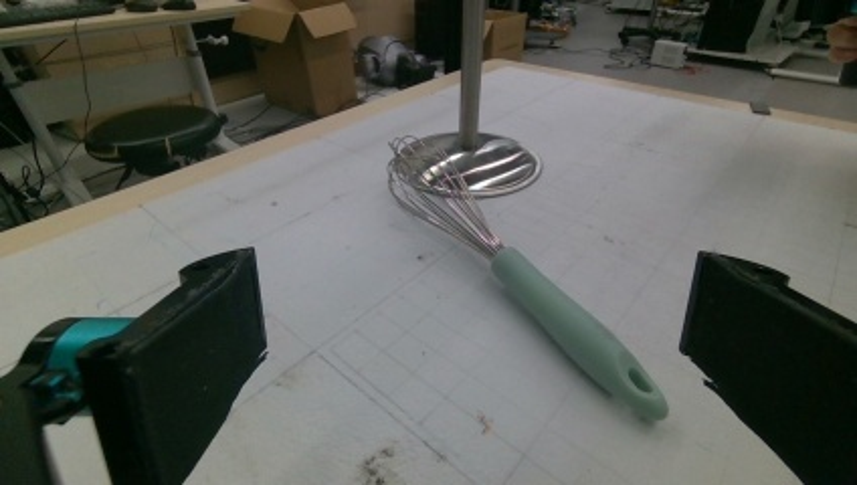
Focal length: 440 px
In this image, the depth of the whisk @ (x=429, y=190) is roughly 15.8 inches.
Going straight from the whisk @ (x=429, y=190) to the mint-green handle @ (x=593, y=348) covers 8.6 inches.
The longest visible dimension of the mint-green handle @ (x=593, y=348) is 5.0 inches.
The mint-green handle @ (x=593, y=348) has a width of 0.9 inches.
The depth of the mint-green handle @ (x=593, y=348) is 9.0 inches.
